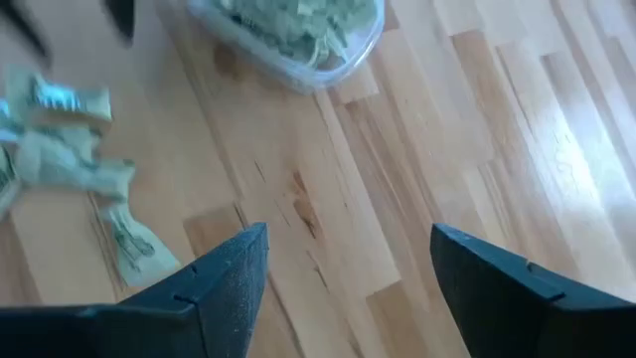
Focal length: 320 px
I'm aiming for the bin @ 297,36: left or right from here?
left

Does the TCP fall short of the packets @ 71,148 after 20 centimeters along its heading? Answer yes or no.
No.

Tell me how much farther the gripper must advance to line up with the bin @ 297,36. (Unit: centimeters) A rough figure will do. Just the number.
15

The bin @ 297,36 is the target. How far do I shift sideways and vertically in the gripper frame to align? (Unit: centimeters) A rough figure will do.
3 to the left; 7 up

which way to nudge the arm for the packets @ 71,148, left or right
left

